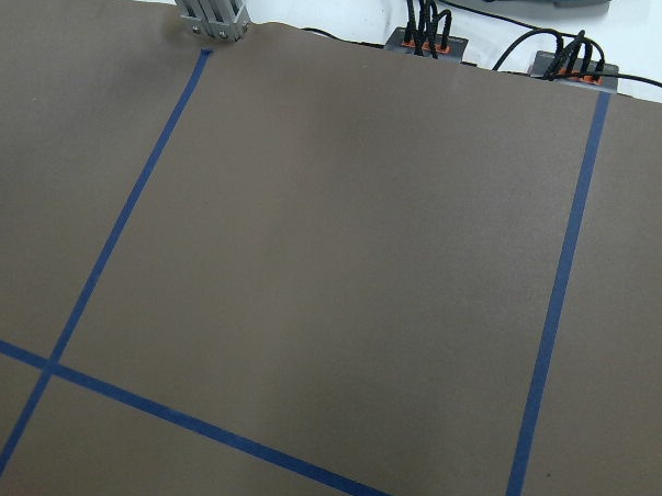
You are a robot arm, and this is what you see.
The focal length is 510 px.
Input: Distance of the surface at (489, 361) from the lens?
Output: 0.405 m.
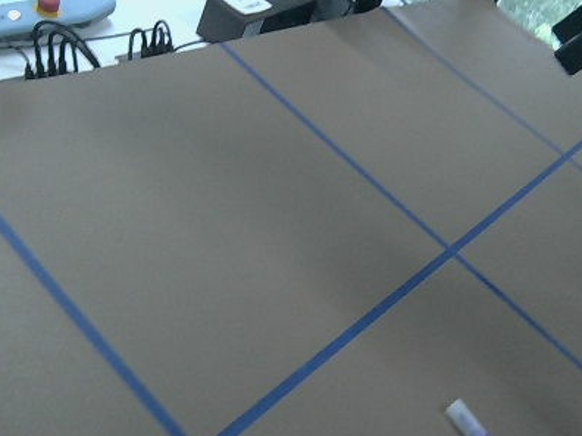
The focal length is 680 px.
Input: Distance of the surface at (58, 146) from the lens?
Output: 0.641 m.
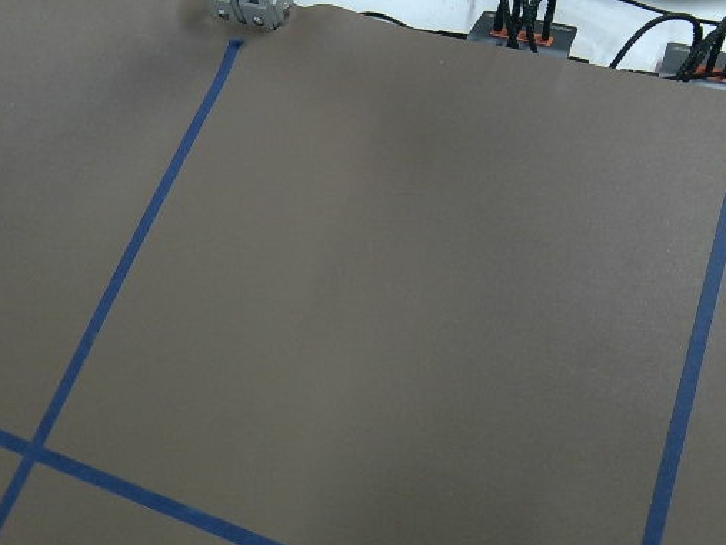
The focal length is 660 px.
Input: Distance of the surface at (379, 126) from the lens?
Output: 0.510 m.
